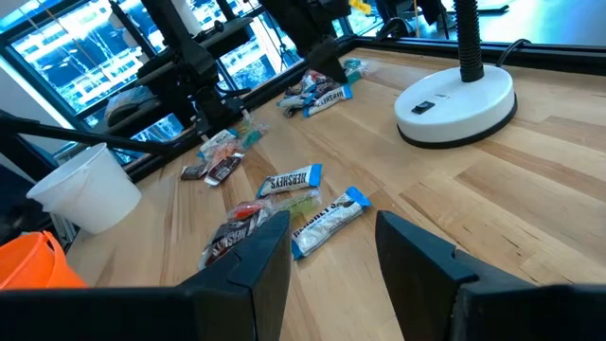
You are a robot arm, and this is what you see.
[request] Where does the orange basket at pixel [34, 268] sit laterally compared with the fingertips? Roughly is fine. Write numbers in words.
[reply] Left: twenty-six centimetres.
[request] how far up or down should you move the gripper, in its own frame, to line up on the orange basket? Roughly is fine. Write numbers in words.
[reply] Down: twelve centimetres.
